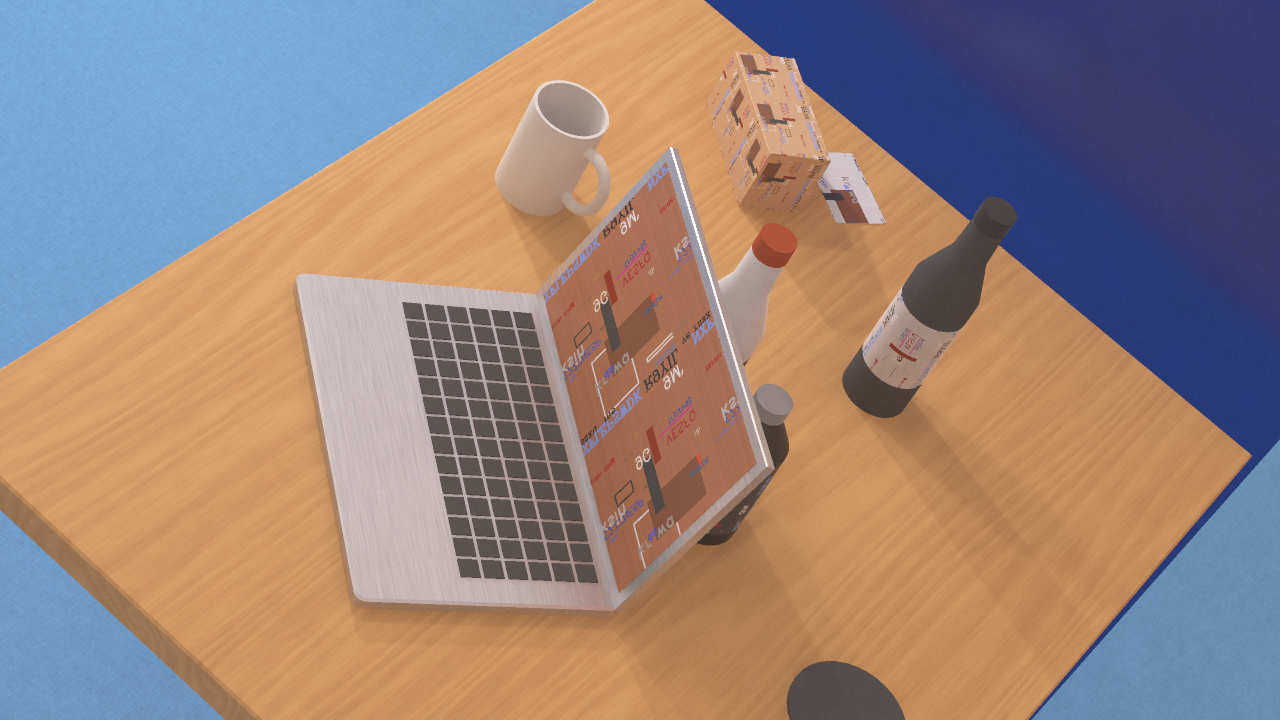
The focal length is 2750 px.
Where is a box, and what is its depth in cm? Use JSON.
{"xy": [767, 132], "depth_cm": 238.9}
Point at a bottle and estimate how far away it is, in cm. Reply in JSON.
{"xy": [926, 316], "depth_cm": 222.9}
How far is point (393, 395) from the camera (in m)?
2.106
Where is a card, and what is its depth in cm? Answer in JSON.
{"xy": [848, 192], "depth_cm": 249.0}
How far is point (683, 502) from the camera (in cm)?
201.5
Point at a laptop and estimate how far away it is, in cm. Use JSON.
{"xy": [535, 420], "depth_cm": 214.5}
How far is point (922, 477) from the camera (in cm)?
229.0
